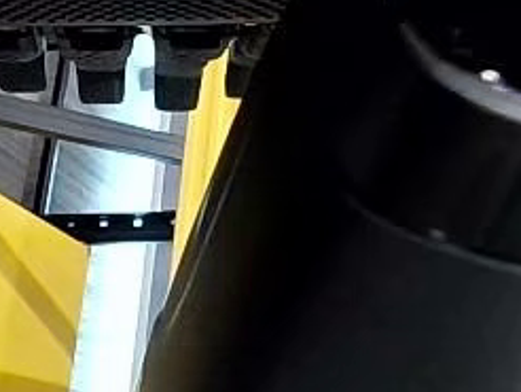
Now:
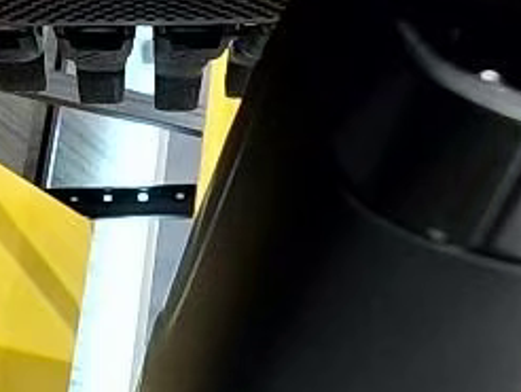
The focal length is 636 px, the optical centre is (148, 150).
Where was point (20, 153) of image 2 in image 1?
[18, 180]
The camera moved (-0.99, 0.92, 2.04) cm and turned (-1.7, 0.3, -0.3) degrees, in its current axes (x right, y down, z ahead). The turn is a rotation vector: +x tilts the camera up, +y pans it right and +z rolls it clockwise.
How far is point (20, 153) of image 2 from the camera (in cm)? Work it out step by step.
Match in image 1: (18, 180)
Lens distortion: small
With the camera's turn undone = (18, 180) rotated by (1.7, -0.3, 0.3) degrees = (15, 160)
Shift in y = 160 - 153 = 7 px, too small to triangulate
Depth ≈ 93.7 cm
